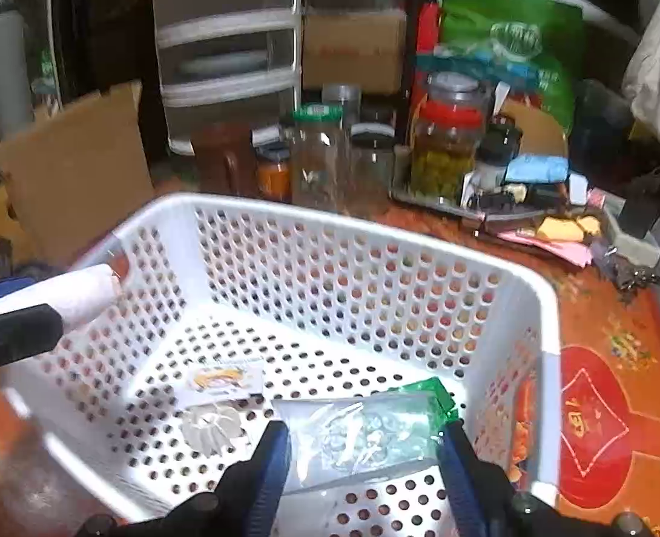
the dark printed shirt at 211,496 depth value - Not found.
point-to-point distance the basket at 544,305–point 416,483 - 14 cm.
can see the small printed packet - True.
point 617,258 distance to camera - 41 cm.
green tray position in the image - Green tray not found.
